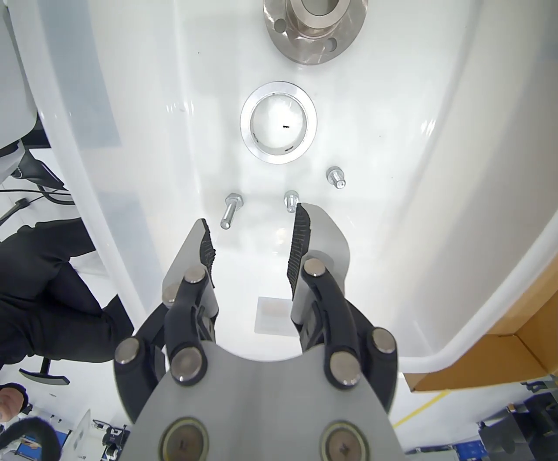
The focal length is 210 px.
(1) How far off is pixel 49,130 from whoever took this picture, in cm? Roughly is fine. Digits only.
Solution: 6
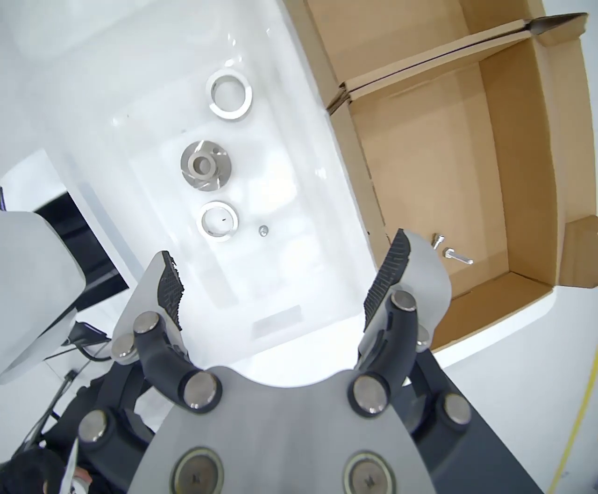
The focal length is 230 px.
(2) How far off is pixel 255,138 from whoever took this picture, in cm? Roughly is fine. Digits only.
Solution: 26
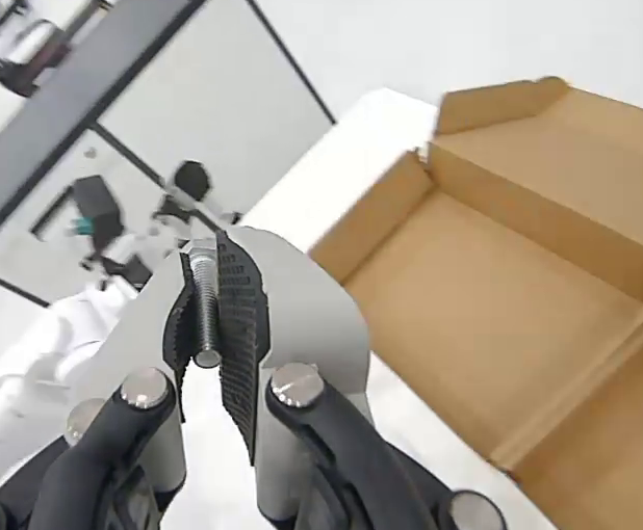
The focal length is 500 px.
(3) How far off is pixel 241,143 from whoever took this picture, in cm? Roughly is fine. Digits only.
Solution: 102
